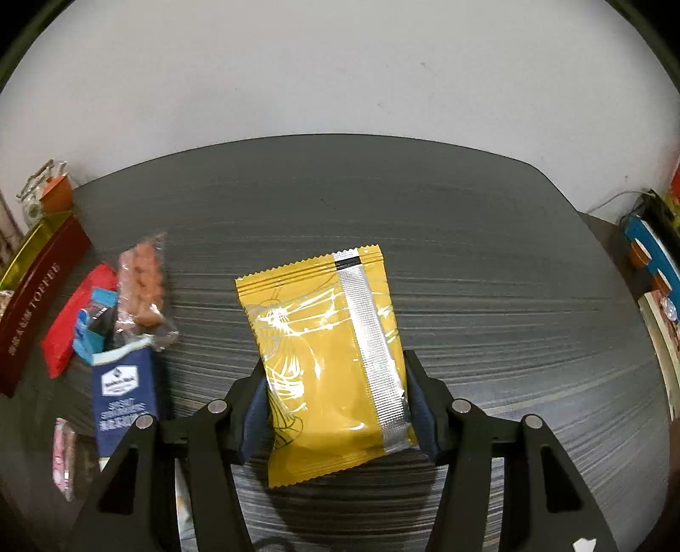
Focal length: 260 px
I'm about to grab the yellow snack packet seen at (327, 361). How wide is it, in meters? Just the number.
0.055
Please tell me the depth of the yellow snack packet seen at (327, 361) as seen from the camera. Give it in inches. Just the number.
3.8
